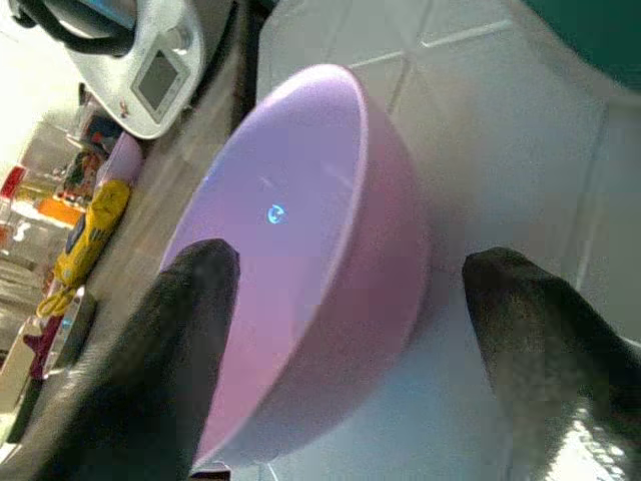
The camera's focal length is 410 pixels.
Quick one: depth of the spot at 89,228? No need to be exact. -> 0.84 m
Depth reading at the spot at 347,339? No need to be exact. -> 0.10 m
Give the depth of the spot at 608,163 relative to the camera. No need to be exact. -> 0.11 m
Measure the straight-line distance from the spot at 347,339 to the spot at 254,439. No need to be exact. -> 0.03 m
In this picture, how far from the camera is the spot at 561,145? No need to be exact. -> 0.13 m
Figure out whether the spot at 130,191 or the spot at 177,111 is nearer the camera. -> the spot at 177,111
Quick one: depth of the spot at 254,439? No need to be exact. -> 0.10 m
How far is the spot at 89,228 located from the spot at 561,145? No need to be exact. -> 0.90 m
